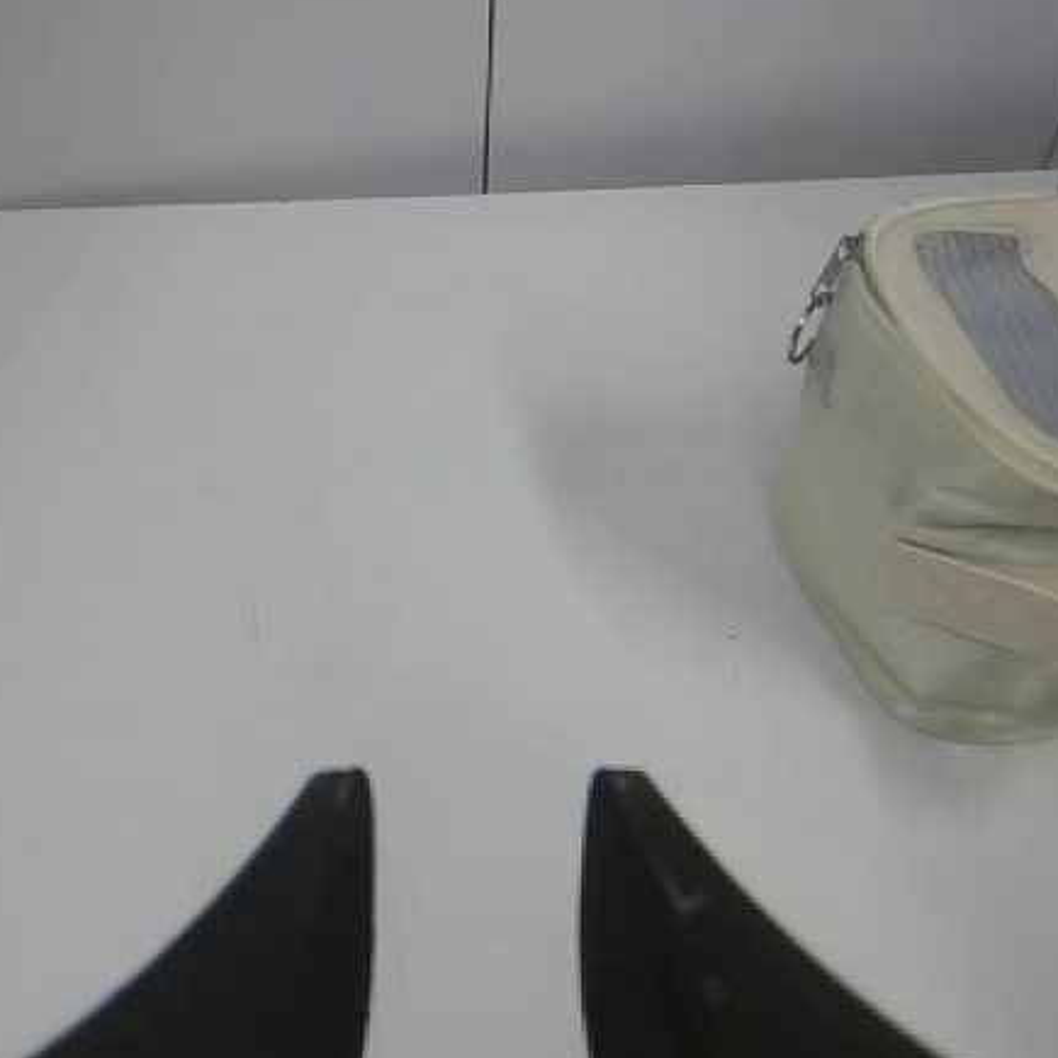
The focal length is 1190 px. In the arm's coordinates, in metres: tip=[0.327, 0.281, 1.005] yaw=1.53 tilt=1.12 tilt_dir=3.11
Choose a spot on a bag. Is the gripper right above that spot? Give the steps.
Bag: pixel (998, 541)
Where the gripper would land: below the picture
Error right in the picture ≈ 0.169 m
Error up in the picture ≈ 0.204 m
Picture right, in the arm's axes = (cos(yaw), sin(yaw)) = (cos(1.53), sin(1.53)) = (0.041, 0.999)
Picture up, in the arm's axes = (-sin(yaw), cos(yaw)) = (-0.999, 0.041)
Move = error right * picture right + error up * picture up = 0.169 * (0.041, 0.999) + 0.204 * (-0.999, 0.041) = (-0.197, 0.177) m
New position = tip + move = (0.327, 0.281) + (-0.197, 0.177) = (0.130, 0.458) m
Distance to move = sqrt((-0.197)^2 + 0.177^2) = 0.265 m
Lined up (within 0.02 m)? 0.265 >= 0.02, so no
